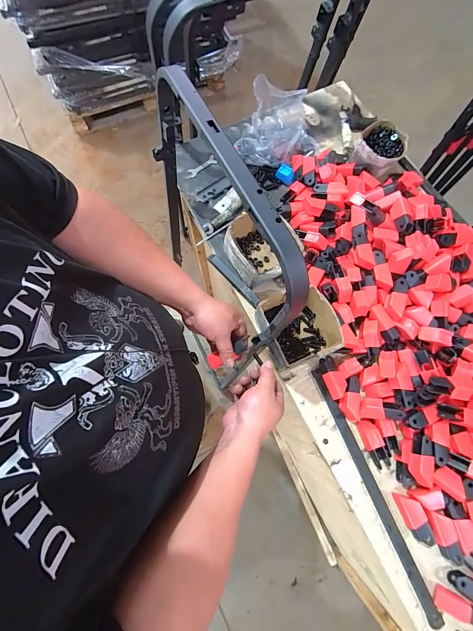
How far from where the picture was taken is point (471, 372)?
57.9 centimetres

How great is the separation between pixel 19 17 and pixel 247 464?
6.815 ft

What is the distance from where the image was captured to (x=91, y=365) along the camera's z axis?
23.7cm

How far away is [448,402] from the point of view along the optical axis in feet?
1.883

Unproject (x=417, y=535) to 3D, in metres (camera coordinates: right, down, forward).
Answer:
(0.334, 0.407, 0.558)

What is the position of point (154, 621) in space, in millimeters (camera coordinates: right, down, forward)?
(-70, 261, 253)

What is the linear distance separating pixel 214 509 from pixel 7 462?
0.240 metres

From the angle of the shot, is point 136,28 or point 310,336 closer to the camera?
point 310,336

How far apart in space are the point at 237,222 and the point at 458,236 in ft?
1.672

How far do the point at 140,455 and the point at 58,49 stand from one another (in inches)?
78.99

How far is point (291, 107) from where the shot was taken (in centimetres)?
79.0

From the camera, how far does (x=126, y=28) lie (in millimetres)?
1430

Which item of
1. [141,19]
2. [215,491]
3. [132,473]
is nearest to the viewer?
[132,473]

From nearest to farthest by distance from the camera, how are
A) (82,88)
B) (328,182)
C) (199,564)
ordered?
1. (199,564)
2. (328,182)
3. (82,88)

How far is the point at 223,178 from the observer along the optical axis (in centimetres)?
76.2

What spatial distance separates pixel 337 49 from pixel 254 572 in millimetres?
1858

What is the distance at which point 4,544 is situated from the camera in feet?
0.496

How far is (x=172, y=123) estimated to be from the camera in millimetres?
575

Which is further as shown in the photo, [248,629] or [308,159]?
[248,629]

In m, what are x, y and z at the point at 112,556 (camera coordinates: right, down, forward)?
(-0.100, 0.194, 0.236)

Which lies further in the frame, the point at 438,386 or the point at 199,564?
the point at 438,386

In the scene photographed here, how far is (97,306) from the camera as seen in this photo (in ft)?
0.953

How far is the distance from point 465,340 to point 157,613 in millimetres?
679
